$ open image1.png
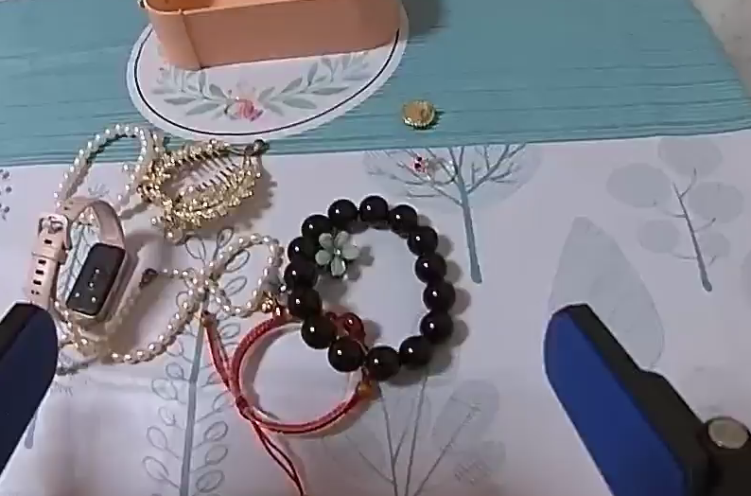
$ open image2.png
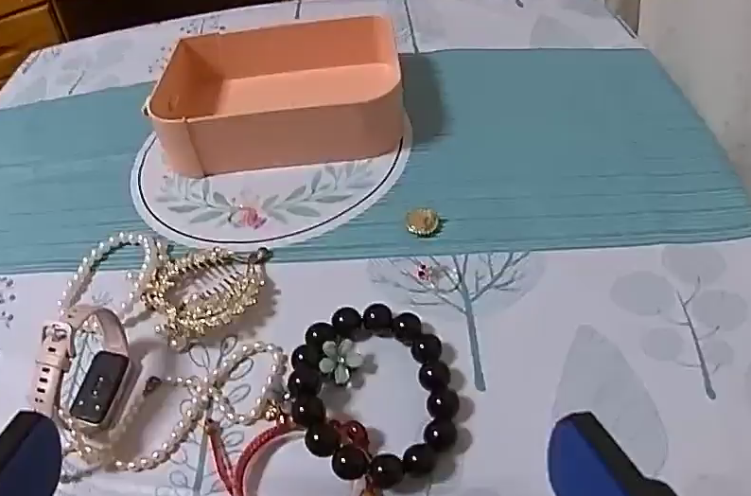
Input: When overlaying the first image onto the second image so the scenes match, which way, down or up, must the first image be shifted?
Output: down
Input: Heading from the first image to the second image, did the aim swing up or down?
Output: up
